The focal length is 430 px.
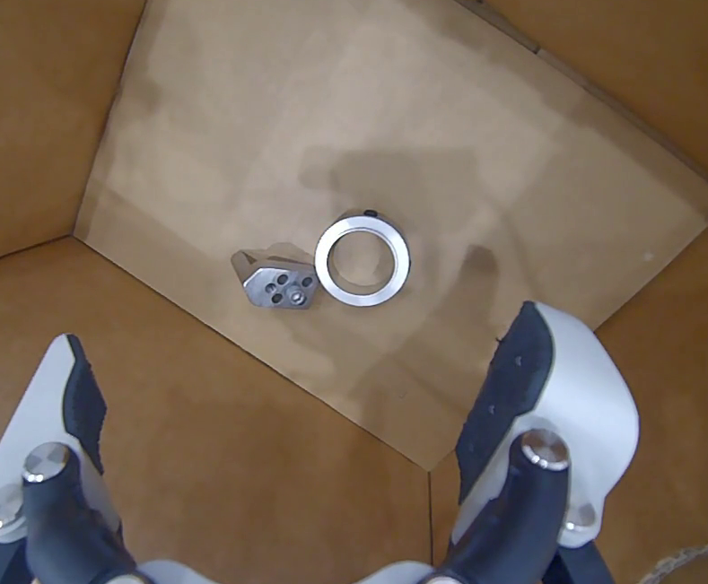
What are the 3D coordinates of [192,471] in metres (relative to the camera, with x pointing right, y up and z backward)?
(-0.077, -0.084, -0.187)

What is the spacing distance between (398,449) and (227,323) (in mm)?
143

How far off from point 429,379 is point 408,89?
162 millimetres

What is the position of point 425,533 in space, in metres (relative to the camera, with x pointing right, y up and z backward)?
(0.041, -0.142, -0.245)

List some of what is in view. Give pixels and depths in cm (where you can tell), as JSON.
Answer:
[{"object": "metal ring", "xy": [362, 257]}, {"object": "small metal block", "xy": [276, 287], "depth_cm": 23.7}]

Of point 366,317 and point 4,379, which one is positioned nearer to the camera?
point 4,379

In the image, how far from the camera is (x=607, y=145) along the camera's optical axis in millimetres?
211

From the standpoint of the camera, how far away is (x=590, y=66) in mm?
182

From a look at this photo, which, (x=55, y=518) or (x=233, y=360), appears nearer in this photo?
(x=55, y=518)

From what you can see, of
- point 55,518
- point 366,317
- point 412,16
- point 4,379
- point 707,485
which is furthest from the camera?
point 366,317

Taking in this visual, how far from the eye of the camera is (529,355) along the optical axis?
0.094 m

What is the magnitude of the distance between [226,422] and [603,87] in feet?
0.791

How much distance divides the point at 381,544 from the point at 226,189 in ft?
0.702

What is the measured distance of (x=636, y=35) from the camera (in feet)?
0.433

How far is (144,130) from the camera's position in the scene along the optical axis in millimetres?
237

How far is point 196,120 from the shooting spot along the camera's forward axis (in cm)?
23.1

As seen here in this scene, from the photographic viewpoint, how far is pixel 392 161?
0.226 meters

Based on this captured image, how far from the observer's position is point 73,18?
17.6cm
